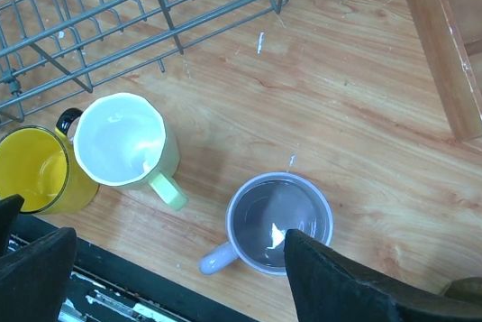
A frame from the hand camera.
Q1. Viewing this image upside down (turned, not mirrored), which side of the handle at (223, 254) is the cream mug at (125, 143) on, right or left? Return JSON.
A1. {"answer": "right"}

Q2. With y measured upward from the image's bottom edge, is the y of the handle at (223, 254) greater than the y of the cream mug at (125, 143)? Return JSON.
A2. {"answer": "no"}

Q3. To line the lavender-grey mug at (275, 203) up vertically with the cream mug at (125, 143) in the picture, must the lavender-grey mug at (275, 203) slide to the right? Return JSON.
A3. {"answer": "no"}

Q4. Suppose the right side of the image were blacked out. Would the part of the brown wooden compartment tray at (447, 4) be hidden? Return JSON.
A4. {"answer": "yes"}

